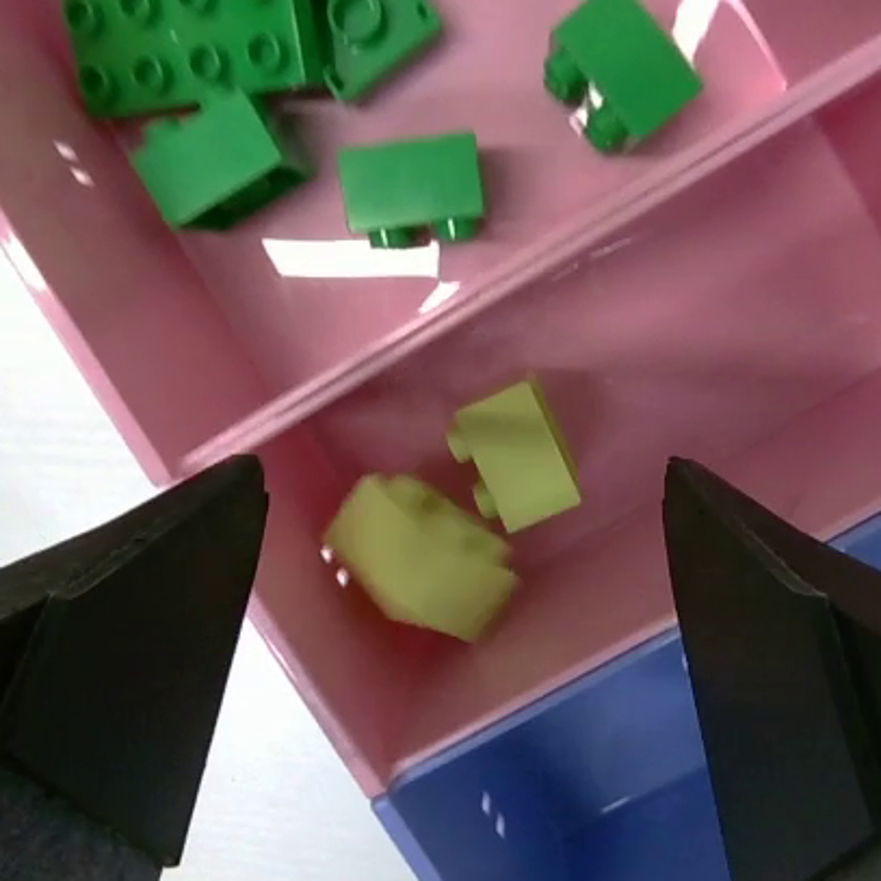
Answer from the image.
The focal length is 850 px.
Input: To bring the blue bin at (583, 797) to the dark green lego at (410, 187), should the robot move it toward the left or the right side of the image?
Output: left
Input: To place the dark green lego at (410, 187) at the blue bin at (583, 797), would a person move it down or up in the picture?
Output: down
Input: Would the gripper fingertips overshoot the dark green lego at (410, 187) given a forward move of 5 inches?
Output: yes
